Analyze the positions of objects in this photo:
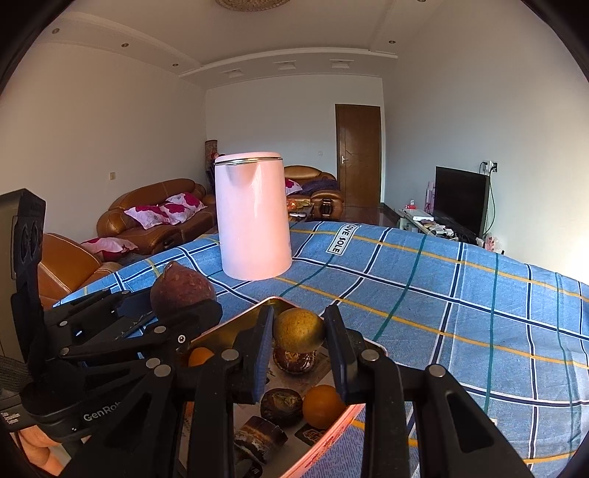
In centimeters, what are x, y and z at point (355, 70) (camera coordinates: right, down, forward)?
(104.9, -331.2, 298.0)

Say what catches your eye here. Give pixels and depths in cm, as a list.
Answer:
- small yellow-green fruit [299, 329]: 10.4 cm
- pink-rimmed tin tray [333, 434]: 11.5 cm

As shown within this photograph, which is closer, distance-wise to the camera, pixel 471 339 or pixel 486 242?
pixel 471 339

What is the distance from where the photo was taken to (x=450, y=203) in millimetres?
1538

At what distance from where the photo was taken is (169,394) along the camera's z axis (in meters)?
0.054

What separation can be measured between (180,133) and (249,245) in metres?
3.911

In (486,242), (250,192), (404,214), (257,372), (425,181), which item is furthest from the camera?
(425,181)

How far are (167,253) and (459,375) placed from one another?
20.74 inches

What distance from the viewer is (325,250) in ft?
1.460

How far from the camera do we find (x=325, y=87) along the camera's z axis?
340.2cm

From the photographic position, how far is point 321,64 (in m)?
2.892

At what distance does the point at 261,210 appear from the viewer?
1.161 feet

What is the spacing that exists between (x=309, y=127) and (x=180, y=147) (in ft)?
7.736

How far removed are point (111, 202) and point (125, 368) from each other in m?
2.970

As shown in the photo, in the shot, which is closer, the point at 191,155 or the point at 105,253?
the point at 105,253

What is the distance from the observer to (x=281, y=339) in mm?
107

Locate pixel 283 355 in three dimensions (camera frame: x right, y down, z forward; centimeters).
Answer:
(-1.3, 9.9, 20.4)

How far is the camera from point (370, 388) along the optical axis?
6.4 centimetres
